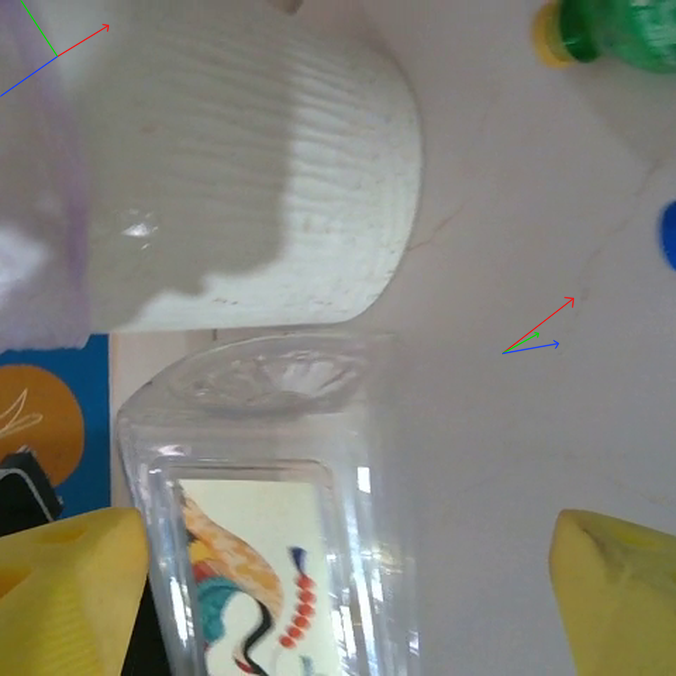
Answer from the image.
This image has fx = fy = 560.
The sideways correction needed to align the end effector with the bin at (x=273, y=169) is 4.2 centimetres to the left.
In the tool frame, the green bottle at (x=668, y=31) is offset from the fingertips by 11.1 centimetres to the right, 8.2 centimetres up and 15.0 centimetres forward.
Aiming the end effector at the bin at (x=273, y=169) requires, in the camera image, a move up.
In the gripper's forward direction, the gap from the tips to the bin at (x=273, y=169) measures 25.3 centimetres.
